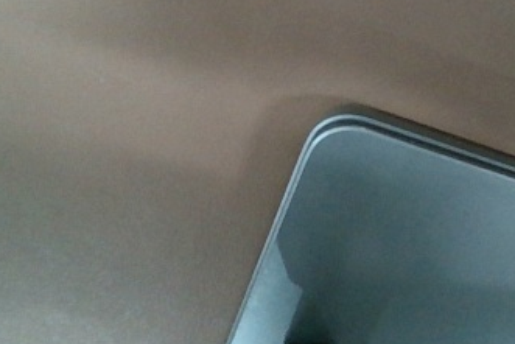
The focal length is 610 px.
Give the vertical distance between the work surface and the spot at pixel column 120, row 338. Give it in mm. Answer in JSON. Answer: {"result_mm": 0}
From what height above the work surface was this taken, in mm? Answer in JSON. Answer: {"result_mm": 122}
